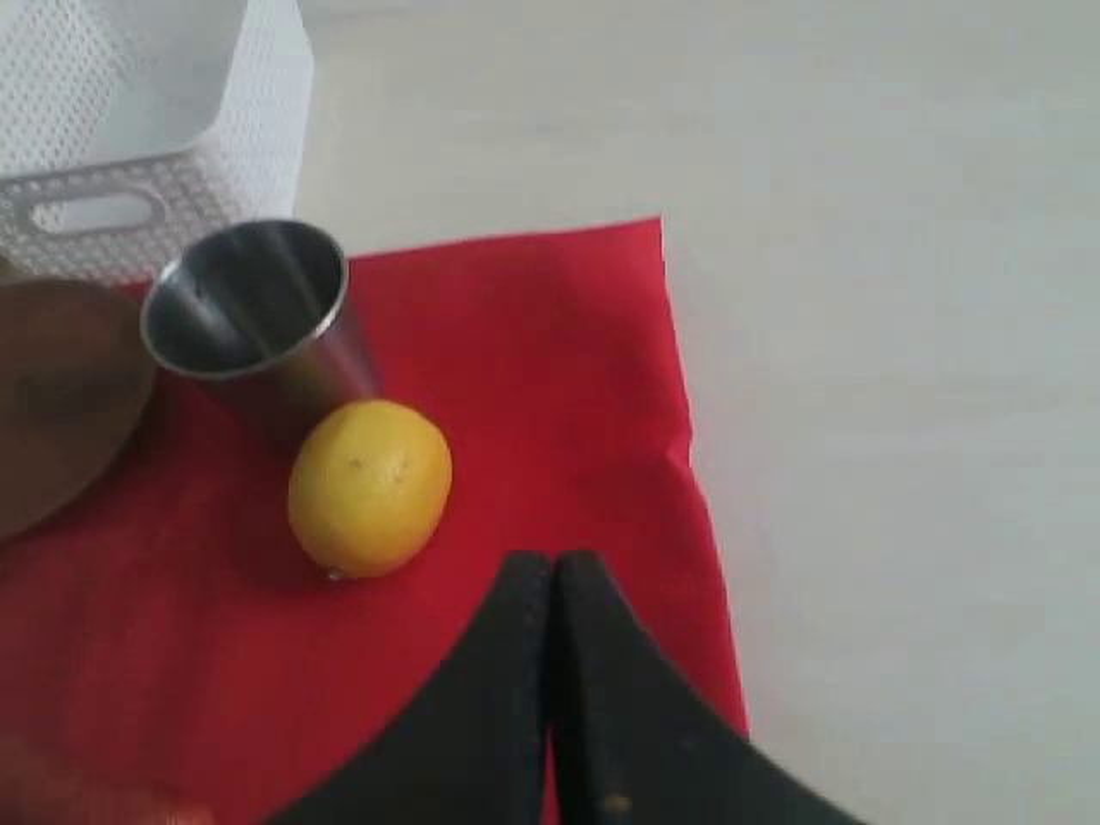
how wide would u say the yellow lemon is
In centimetres, please.

5.5cm

Which would the camera see as farther away: the cup or the yellow lemon?

the cup

